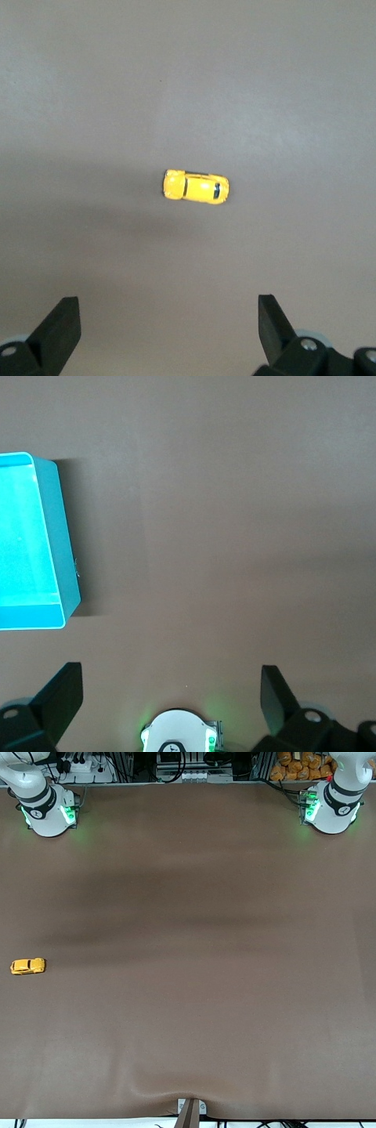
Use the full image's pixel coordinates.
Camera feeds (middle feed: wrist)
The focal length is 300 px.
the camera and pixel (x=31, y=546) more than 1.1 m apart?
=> No
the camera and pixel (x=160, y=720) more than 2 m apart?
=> No
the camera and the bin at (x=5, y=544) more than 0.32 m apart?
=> Yes
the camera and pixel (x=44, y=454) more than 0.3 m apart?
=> Yes
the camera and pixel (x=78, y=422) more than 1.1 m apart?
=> No
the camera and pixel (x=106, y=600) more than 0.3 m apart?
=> Yes
